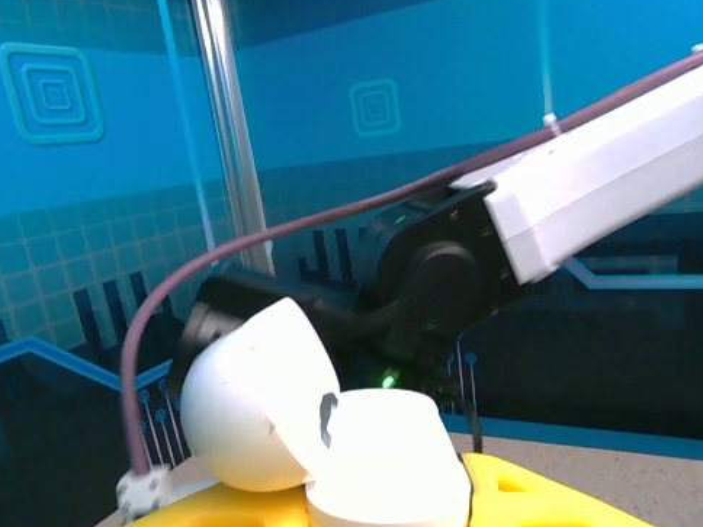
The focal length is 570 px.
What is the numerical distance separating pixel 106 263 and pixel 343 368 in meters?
0.582

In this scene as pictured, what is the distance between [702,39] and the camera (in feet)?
1.996

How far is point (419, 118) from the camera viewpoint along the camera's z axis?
2.600ft

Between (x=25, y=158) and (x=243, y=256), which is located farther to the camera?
(x=243, y=256)

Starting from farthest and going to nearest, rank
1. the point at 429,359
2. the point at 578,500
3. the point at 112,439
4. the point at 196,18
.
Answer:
the point at 196,18 > the point at 112,439 > the point at 429,359 > the point at 578,500

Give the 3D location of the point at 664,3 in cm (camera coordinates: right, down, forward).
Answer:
(35.0, -29.1, 61.7)

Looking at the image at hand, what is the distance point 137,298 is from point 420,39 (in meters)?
0.524

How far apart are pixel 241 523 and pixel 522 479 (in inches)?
1.55

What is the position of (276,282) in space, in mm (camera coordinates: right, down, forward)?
(-36, 9, 279)

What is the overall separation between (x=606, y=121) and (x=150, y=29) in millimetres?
735

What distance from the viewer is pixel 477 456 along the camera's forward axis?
8.7 cm

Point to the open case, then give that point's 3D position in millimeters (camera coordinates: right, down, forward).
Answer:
(382, 494), at (4, 28, 68)

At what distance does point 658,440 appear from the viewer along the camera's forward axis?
72.5cm

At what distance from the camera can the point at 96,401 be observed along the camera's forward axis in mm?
738

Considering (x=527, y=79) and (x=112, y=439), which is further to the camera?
(x=112, y=439)

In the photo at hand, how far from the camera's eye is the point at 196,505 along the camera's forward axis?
7.4cm

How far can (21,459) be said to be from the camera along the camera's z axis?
65.5cm

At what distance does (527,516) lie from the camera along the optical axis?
7.0cm
